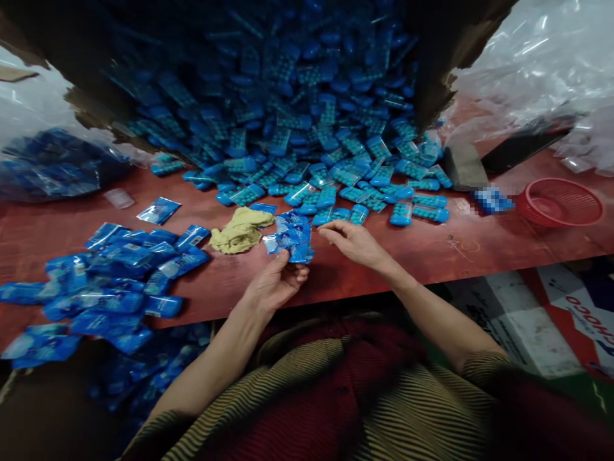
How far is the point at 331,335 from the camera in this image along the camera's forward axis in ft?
1.032

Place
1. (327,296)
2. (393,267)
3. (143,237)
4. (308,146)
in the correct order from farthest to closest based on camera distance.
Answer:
(308,146) > (143,237) > (327,296) > (393,267)

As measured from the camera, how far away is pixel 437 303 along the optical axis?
245mm

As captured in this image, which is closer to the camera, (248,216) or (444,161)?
(248,216)

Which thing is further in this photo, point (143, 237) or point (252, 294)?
point (143, 237)

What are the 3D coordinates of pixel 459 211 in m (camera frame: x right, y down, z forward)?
(0.322, -0.053, 0.397)

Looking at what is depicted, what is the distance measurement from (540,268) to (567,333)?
1.010ft

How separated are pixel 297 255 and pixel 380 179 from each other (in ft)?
0.920

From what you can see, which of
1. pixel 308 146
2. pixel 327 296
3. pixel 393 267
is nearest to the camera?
pixel 393 267

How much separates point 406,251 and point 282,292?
0.796 feet

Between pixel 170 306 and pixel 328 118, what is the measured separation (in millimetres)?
540

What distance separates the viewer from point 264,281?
0.914 ft

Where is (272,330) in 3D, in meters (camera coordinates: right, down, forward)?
(-0.063, 0.258, 0.397)

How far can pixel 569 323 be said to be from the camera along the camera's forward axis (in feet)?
1.921

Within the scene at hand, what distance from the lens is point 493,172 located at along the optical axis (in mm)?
417

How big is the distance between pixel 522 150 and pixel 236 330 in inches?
26.29

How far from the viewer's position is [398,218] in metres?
0.389

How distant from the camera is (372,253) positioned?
0.851ft

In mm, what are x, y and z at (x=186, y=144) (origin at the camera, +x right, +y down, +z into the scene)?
(-238, -225, 428)

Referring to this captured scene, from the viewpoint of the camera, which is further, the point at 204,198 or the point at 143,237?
the point at 204,198

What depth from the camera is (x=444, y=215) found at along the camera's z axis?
0.377m

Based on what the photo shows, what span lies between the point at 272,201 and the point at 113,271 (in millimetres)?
306

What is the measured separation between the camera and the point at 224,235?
1.301 feet
